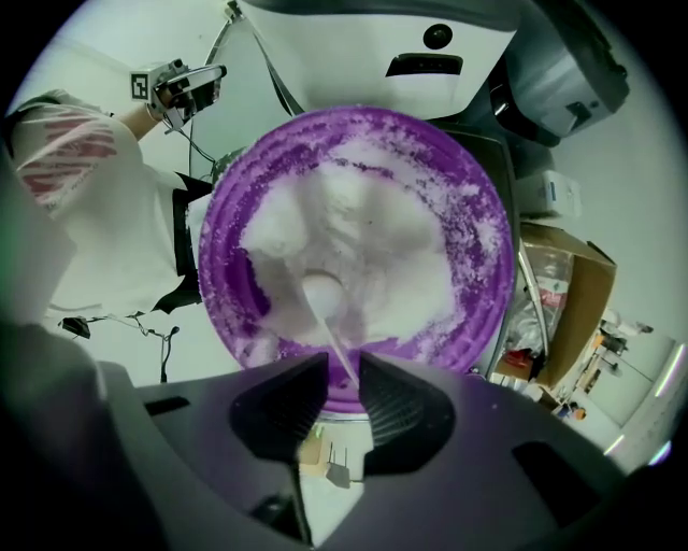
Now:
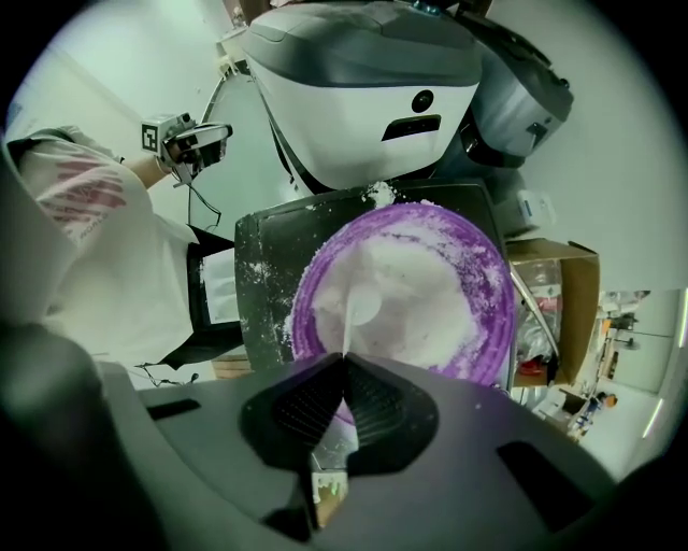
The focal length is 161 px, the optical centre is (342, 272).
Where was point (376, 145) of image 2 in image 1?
[380, 82]
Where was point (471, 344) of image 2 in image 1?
[442, 324]
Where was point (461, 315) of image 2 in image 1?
[438, 284]
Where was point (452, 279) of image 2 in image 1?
[433, 234]
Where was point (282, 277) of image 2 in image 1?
hidden
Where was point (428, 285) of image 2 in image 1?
[401, 238]
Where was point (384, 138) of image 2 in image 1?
[388, 73]
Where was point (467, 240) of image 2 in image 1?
[452, 174]
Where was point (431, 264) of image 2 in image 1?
[408, 210]
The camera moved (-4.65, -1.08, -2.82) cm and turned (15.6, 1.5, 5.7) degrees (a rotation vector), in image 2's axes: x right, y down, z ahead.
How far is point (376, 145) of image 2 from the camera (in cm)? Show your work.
Match in image 1: (380, 82)
Lens distortion: too large to triangulate
Depth ≈ 30.0 cm
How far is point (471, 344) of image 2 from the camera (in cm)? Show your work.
Match in image 1: (442, 324)
Lens distortion: too large to triangulate
Depth ≈ 12.0 cm
